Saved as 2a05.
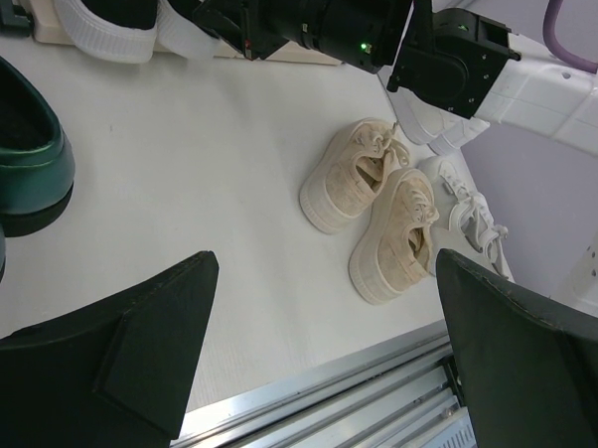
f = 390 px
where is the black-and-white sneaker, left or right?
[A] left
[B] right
[A]
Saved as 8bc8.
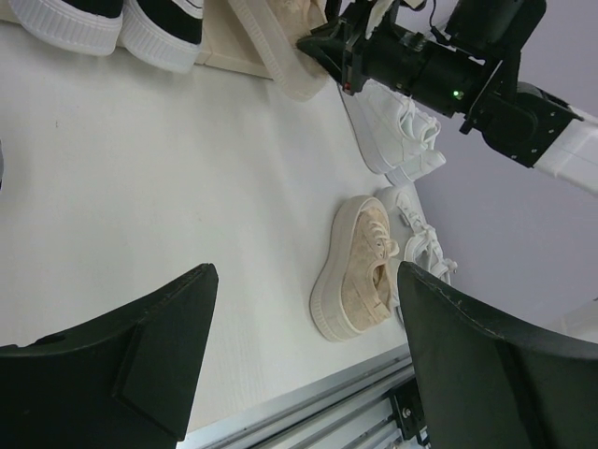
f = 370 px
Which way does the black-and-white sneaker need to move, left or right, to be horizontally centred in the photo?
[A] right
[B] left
[A]
